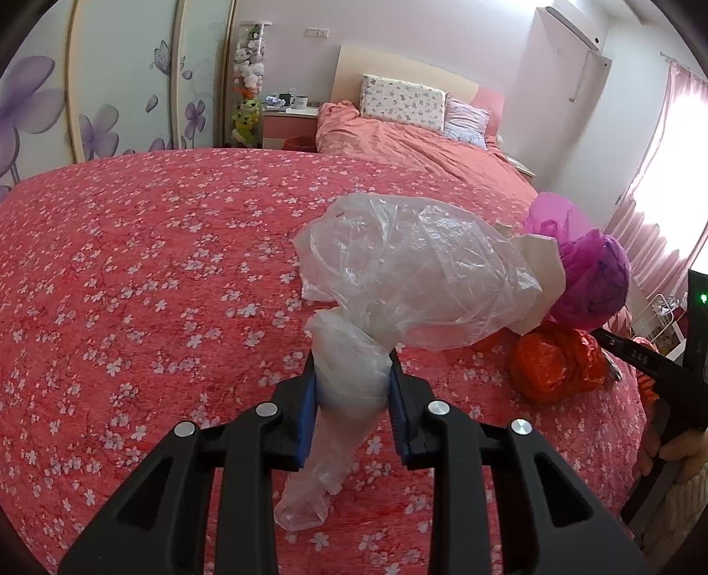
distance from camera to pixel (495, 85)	1.784 meters.
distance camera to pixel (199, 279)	0.184 meters.
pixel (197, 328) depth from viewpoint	0.157 meters.
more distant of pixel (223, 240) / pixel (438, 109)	Pixel (438, 109).
